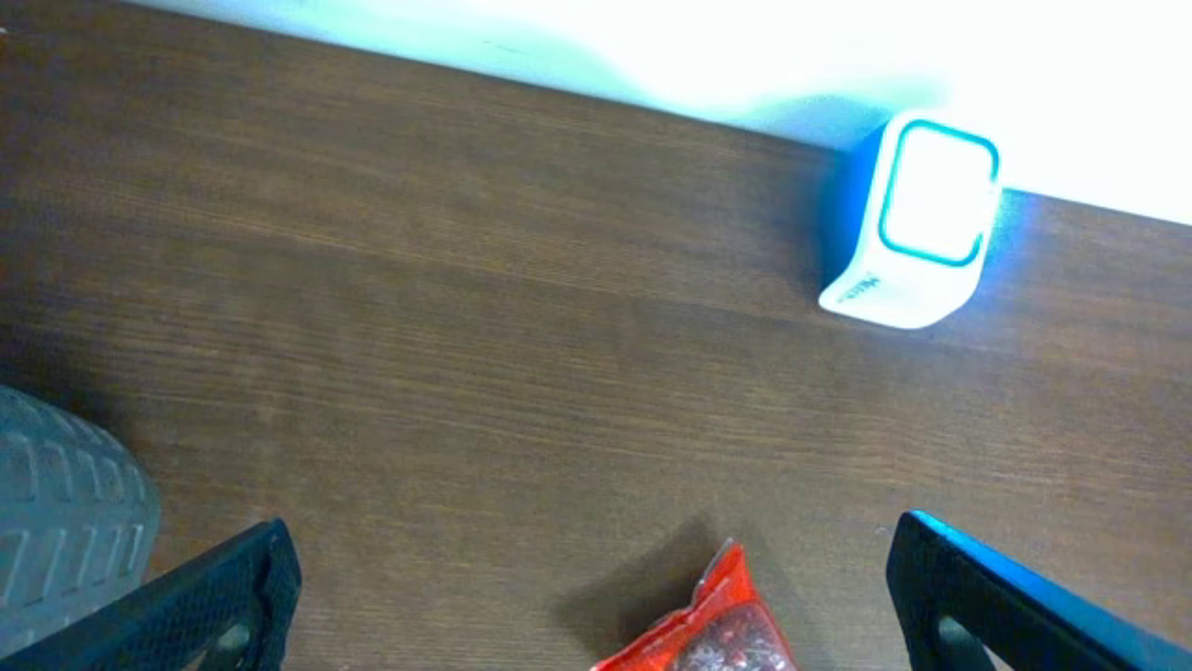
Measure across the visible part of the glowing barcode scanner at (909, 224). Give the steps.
Real size ≈ 13.7 cm
Opposite edges: (885, 323), (936, 120)
Apparent size = √((936 - 885)² + (323 - 120)²) = 209 px
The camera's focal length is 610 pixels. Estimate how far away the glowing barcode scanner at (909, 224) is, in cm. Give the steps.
Distance from the camera = focal length · real size / apparent size = 610 · 13.7 / 209 = 40.0 cm
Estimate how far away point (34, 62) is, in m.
0.377
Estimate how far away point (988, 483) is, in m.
0.423
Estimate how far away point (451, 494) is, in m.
0.356
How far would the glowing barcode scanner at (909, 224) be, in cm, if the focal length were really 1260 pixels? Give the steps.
Distance from the camera = focal length · real size / apparent size = 1260 · 13.7 / 209 = 82.6 cm
